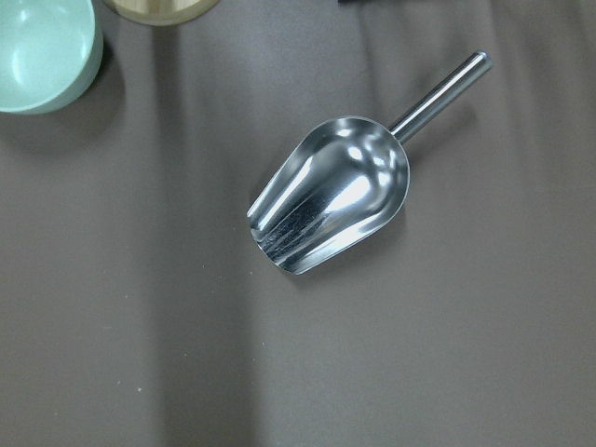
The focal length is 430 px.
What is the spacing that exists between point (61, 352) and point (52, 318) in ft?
0.103

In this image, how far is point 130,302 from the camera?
388 millimetres

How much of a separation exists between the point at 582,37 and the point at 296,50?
0.258m

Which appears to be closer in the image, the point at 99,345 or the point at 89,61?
the point at 89,61

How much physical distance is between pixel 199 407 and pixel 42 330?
0.159 m

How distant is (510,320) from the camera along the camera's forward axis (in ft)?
1.225

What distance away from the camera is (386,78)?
1.283 ft

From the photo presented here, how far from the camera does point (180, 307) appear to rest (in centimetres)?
38.6

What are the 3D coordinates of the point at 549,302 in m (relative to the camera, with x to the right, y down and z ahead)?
(0.218, 0.070, 0.373)

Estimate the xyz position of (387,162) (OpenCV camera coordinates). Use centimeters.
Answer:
(7.2, -4.9, 35.0)

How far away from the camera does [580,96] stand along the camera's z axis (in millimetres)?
383

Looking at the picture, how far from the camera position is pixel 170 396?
38.1 cm

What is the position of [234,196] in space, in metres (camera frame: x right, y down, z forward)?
(-0.059, -0.024, 0.390)

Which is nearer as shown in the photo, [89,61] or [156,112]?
[89,61]

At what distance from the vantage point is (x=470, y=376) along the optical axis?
0.372 metres

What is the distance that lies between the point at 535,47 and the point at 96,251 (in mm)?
439

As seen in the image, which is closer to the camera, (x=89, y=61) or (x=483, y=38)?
(x=89, y=61)

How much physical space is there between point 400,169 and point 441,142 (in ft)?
0.221

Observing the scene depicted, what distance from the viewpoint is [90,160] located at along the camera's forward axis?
397 millimetres

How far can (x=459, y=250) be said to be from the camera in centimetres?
37.9

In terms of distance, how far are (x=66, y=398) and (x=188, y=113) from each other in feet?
0.916
